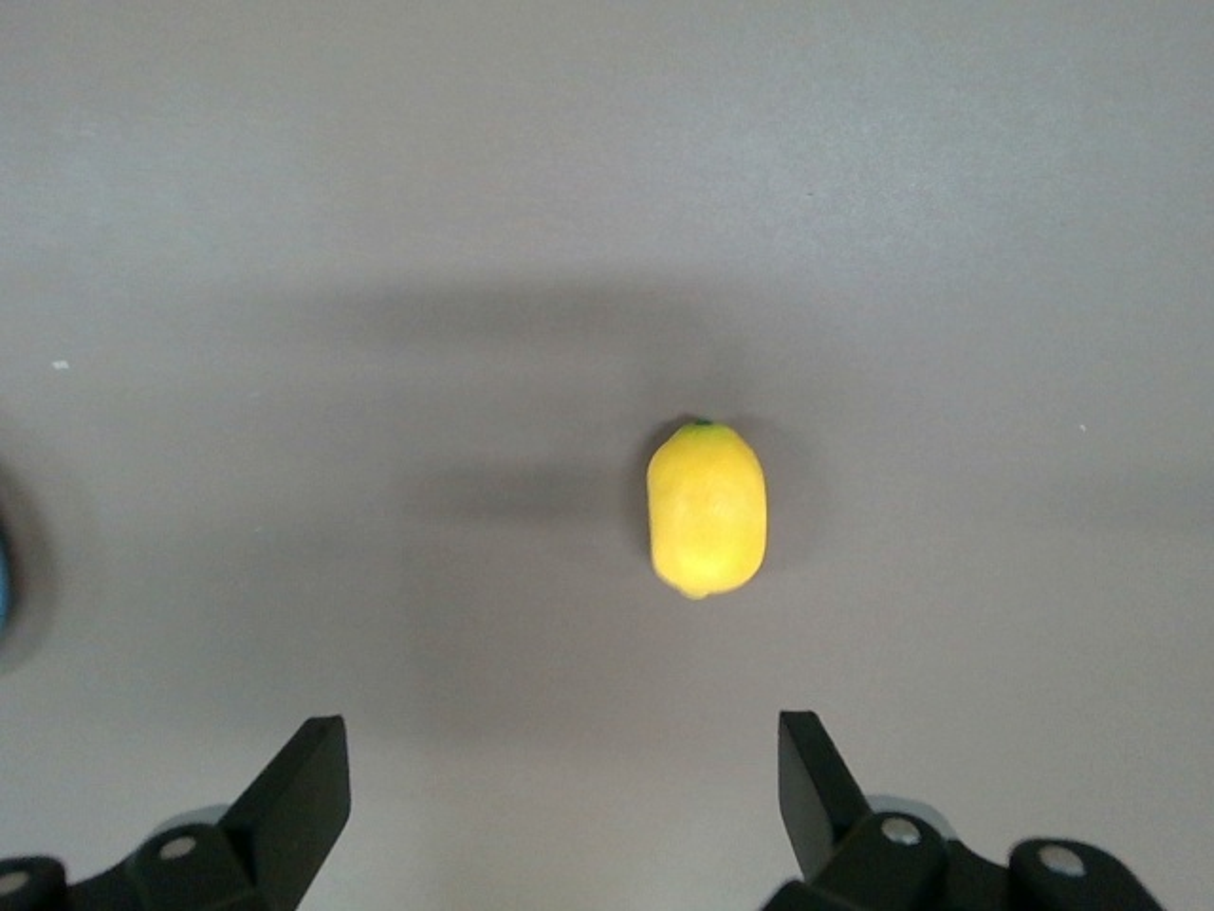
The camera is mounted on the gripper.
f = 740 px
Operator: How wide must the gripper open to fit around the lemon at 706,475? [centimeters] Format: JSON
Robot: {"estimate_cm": 5.8}
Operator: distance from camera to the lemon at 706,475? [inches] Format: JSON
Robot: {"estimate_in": 13.9}
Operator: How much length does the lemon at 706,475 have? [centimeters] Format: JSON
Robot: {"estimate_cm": 8.6}
